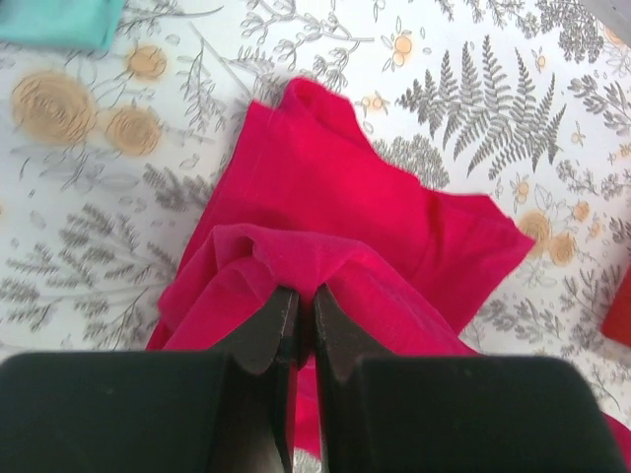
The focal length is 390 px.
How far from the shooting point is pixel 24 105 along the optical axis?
203 millimetres

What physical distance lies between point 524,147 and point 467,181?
0.060 meters

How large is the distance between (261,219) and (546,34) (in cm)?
26.8

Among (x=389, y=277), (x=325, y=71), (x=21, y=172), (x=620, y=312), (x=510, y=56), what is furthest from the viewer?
(x=620, y=312)

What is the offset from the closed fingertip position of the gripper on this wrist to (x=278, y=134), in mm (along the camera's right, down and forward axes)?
(-16, -81, 82)

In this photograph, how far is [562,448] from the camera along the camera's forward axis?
29 millimetres

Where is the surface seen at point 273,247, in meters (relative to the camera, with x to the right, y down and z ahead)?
(-0.012, 0.003, 0.136)

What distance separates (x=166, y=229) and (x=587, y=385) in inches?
9.16

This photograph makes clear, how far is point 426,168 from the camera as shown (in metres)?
0.285

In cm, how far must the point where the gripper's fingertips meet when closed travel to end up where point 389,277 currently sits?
3.9

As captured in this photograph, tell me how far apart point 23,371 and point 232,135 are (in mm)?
221

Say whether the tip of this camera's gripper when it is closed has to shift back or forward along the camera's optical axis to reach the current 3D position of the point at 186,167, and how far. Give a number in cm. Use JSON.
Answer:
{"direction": "forward", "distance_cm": 8.4}

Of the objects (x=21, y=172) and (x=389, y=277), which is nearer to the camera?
(x=389, y=277)

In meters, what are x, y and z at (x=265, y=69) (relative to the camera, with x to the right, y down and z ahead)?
(-0.026, -0.105, 0.238)

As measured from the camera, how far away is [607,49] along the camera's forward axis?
320 mm

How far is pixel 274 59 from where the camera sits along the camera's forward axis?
23.9cm

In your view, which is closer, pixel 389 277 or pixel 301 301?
pixel 301 301

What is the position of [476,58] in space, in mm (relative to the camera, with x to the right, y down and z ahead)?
(125, -134, 283)

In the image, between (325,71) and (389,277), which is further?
(325,71)

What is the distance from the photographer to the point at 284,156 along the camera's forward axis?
235 millimetres

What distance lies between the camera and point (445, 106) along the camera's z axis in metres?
0.282

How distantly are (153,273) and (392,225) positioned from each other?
16.0cm

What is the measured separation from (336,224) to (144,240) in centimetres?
12.0

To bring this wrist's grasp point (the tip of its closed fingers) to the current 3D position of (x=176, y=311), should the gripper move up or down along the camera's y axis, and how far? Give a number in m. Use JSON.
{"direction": "down", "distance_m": 0.020}

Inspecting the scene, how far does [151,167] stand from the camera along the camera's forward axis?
0.747 feet

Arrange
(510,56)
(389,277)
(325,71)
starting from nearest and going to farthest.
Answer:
(389,277)
(325,71)
(510,56)

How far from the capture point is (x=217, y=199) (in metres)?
0.235
